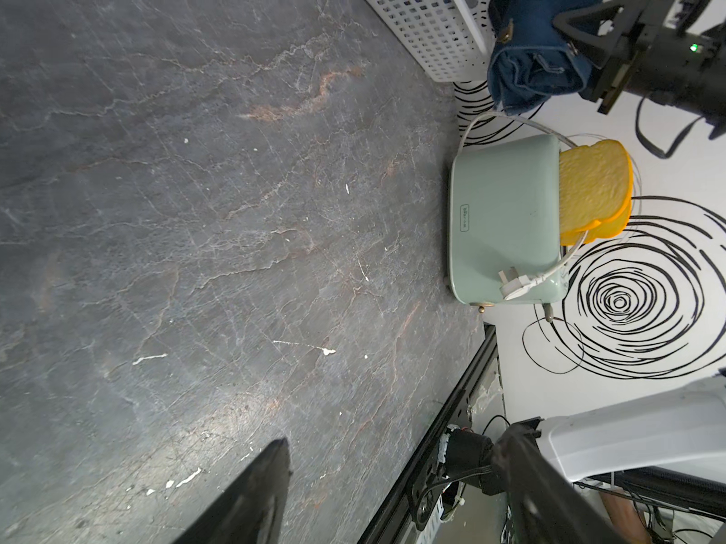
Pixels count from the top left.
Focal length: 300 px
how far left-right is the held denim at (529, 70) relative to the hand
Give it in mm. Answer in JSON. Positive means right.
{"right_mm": 163}
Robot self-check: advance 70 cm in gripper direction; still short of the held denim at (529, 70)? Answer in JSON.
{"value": false}
